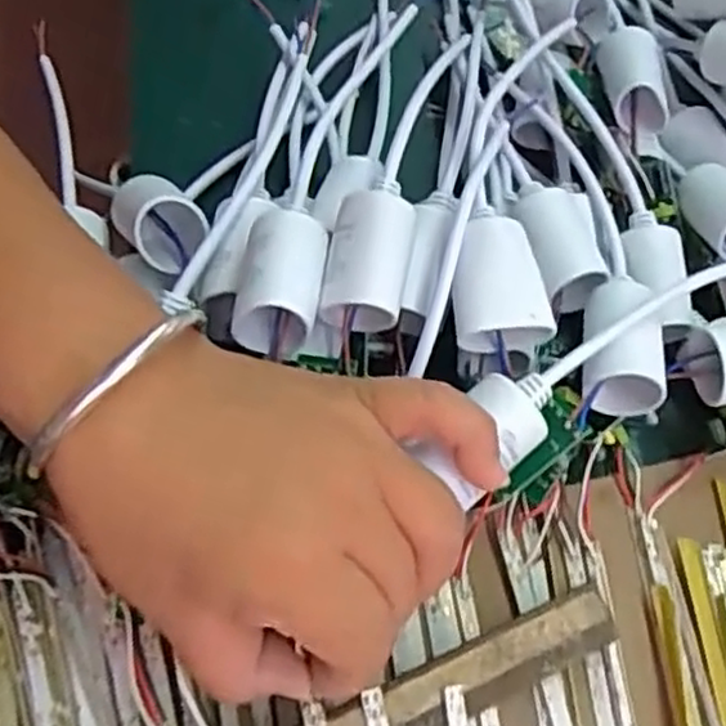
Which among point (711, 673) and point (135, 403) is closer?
point (135, 403)

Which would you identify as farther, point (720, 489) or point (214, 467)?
point (720, 489)

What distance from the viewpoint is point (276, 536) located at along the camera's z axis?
0.23 meters

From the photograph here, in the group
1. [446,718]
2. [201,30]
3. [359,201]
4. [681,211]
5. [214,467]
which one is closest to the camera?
[214,467]

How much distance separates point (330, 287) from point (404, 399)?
5.3cm

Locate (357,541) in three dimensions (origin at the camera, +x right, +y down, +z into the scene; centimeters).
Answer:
(-0.1, 4.7, 23.6)

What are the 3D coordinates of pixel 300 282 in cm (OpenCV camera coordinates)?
(-2.0, -2.6, 28.7)

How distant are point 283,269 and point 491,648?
138 mm

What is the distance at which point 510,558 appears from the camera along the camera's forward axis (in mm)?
308

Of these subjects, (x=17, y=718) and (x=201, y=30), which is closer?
(x=17, y=718)

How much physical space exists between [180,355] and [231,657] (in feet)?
0.28

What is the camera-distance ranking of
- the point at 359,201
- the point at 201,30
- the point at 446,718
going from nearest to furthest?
the point at 446,718 → the point at 359,201 → the point at 201,30

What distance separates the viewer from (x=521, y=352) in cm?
30.4

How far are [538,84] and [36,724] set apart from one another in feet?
1.02

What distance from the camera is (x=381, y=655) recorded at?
0.794 feet

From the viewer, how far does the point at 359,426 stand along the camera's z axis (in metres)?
0.26

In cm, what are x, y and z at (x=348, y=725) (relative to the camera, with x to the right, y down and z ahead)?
(-0.3, 10.8, 27.0)

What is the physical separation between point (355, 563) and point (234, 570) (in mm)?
31

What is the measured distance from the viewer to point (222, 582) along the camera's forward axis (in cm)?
23.1

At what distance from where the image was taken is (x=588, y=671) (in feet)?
0.97

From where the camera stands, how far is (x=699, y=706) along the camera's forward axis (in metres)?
0.29

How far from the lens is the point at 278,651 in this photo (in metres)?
0.26

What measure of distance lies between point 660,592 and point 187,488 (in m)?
0.17
